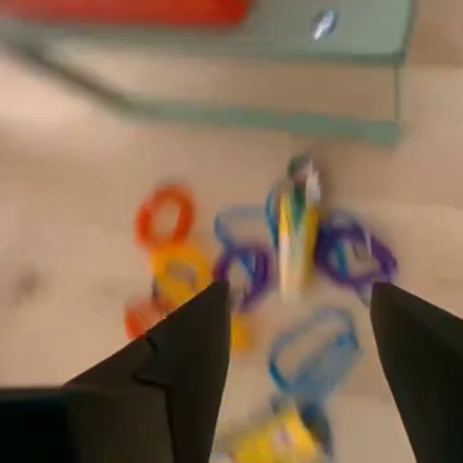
Estimate how much forward motion is left before the fingertips come level with the pale green stand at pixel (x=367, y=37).
About 63 mm, forward only.

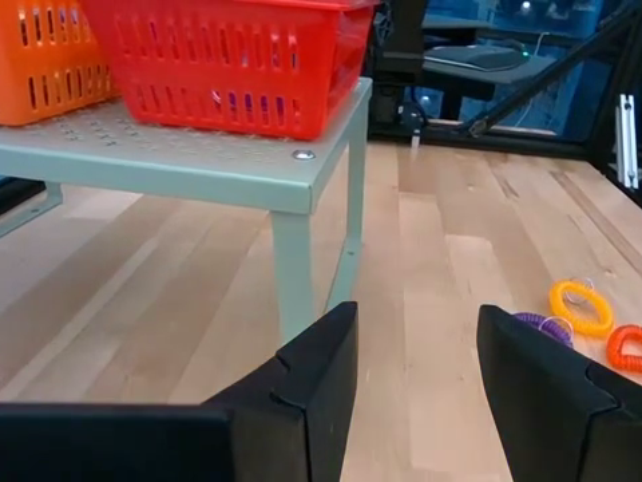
Estimate how much forward motion is left before the fingertips come level with the orange basket at pixel (x=24, y=64).
About 94 mm, forward only.

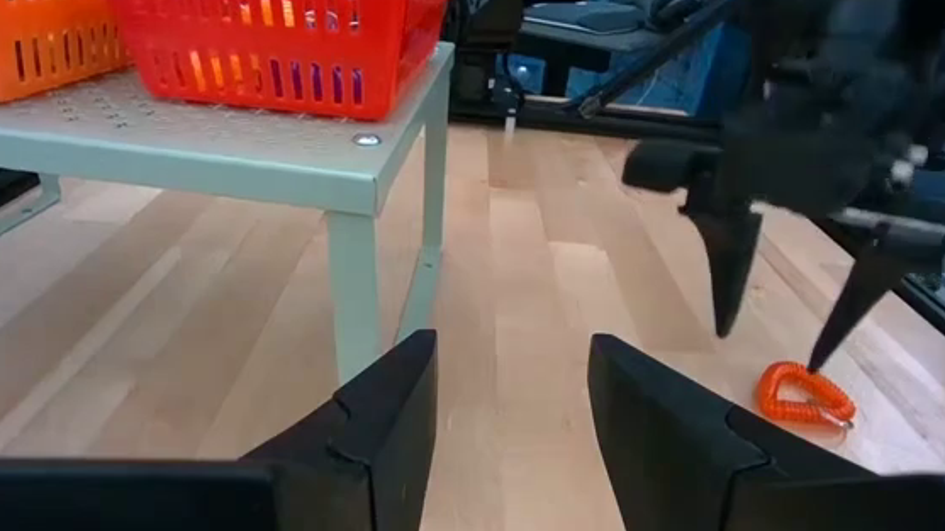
Estimate how much forward motion is left before the fingertips come level with the orange basket at pixel (x=14, y=29).
About 95 mm, forward only.

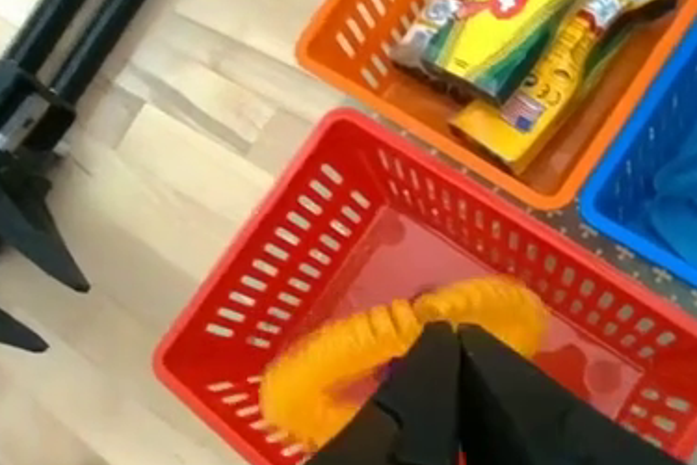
Estimate how much forward motion is left before the fingertips come level with the red basket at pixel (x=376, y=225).
About 146 mm, forward only.

